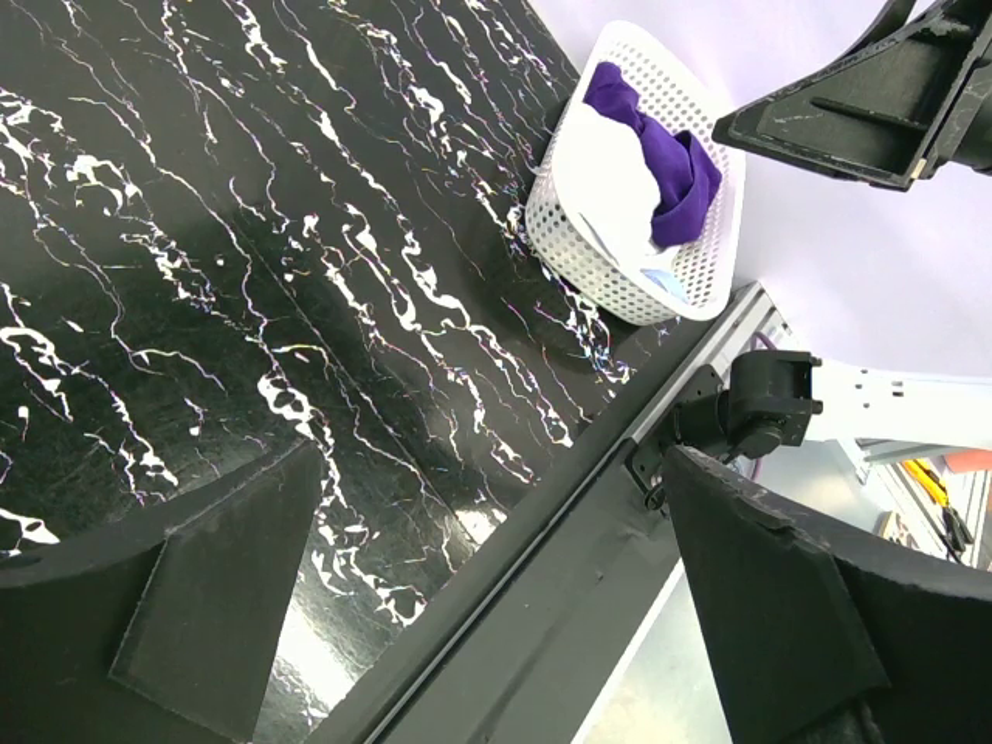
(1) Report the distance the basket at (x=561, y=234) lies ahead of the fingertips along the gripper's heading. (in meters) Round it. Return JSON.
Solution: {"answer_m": 0.39}
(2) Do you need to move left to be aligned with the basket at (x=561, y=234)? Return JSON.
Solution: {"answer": false}
